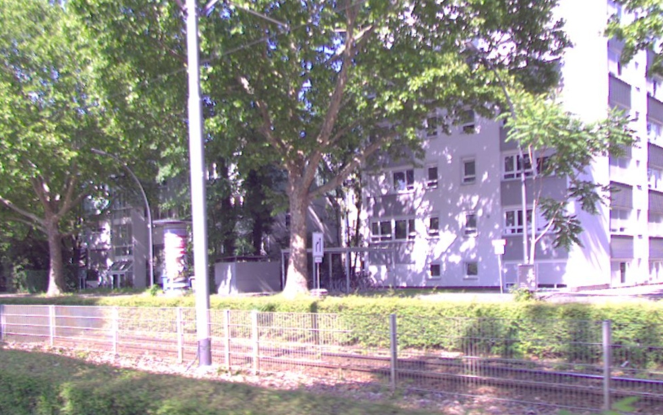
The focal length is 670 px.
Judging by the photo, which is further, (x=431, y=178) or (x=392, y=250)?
(x=431, y=178)

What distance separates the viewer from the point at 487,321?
34.0ft

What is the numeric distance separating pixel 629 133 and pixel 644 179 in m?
20.1

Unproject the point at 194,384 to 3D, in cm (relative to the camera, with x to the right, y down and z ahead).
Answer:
(-190, 240, 926)

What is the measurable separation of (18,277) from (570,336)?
2310 inches

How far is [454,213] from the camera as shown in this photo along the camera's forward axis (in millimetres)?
38205

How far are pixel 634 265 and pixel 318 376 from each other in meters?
34.5

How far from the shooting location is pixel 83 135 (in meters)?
52.1

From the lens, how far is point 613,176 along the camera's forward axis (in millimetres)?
37669

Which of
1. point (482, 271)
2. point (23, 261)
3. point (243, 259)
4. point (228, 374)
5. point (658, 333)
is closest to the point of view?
point (658, 333)

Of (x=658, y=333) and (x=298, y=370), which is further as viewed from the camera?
(x=298, y=370)

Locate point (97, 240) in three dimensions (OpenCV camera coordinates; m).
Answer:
(-22.68, 3.21, 66.54)

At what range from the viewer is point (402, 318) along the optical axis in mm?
11487

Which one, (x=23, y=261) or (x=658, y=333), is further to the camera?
(x=23, y=261)

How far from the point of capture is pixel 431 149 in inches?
1556

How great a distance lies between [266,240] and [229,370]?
40448 mm

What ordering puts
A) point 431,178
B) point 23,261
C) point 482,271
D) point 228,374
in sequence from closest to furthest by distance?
point 228,374 → point 482,271 → point 431,178 → point 23,261

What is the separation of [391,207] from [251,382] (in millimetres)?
32505

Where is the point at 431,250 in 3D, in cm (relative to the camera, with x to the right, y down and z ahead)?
(590, 251, 3921)

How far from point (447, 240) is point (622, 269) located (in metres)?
10.4

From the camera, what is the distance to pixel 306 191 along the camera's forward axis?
3130cm

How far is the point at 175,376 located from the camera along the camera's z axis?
10075 mm

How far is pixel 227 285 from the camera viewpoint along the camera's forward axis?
130 ft
